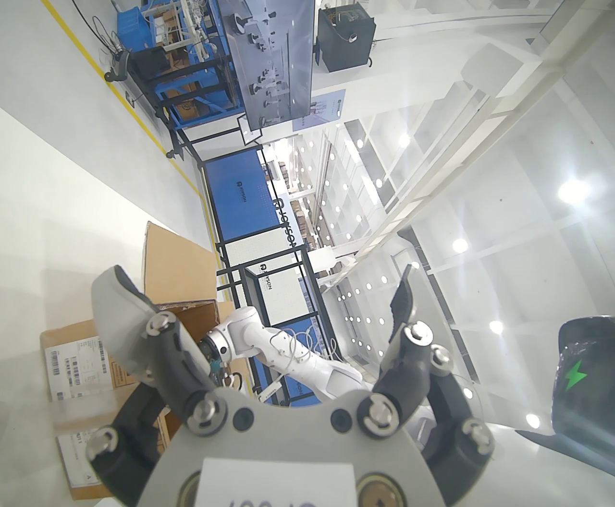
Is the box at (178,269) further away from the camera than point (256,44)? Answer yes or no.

No.

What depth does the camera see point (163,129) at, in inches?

Approximately 107.6 in.

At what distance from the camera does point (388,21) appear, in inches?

About 130.3 in from the camera.

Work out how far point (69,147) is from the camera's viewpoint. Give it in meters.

Roughly 1.185 m from the viewpoint.

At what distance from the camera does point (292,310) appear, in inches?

Roughly 130.4 in.

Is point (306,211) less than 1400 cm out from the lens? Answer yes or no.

Yes.

